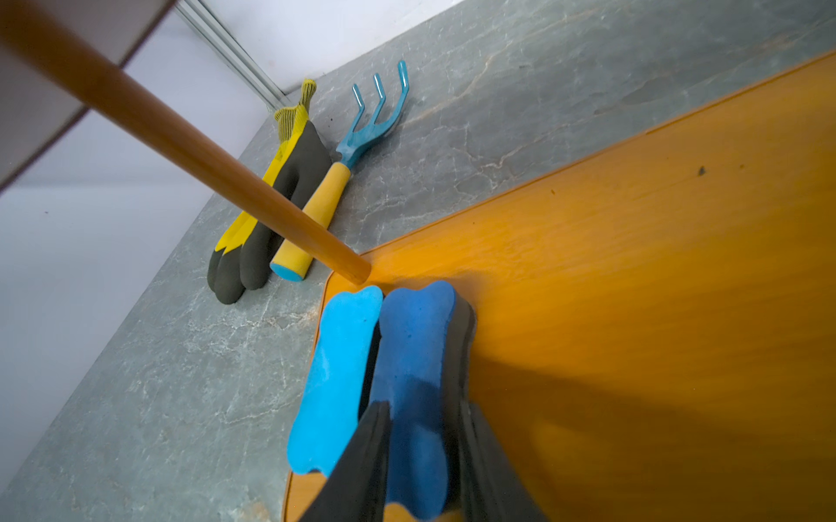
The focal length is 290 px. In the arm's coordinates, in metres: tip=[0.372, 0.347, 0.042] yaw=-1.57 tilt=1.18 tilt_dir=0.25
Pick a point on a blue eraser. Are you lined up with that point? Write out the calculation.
Blue eraser: at (323, 428)
Going straight down, the gripper lands at: (424, 421)
Error right in the image ≈ -0.044 m
Error up in the image ≈ 0.001 m
Image right, in the arm's axes = (cos(yaw), sin(yaw)) = (cos(-1.57), sin(-1.57)) = (0.001, -1.000)
Image up, in the arm's axes = (-sin(yaw), cos(yaw)) = (1.000, 0.001)
Move = error right × image right + error up × image up = -0.044 × (0.001, -1.000) + 0.001 × (1.000, 0.001) = (0.001, 0.044) m
Goal = tip + move = (0.372, 0.347) + (0.001, 0.044) = (0.373, 0.391) m
Length of the move = √(0.001² + 0.044²) = 0.044 m
Lined up (within 0.02 m)? 0.044 ≥ 0.02, so no
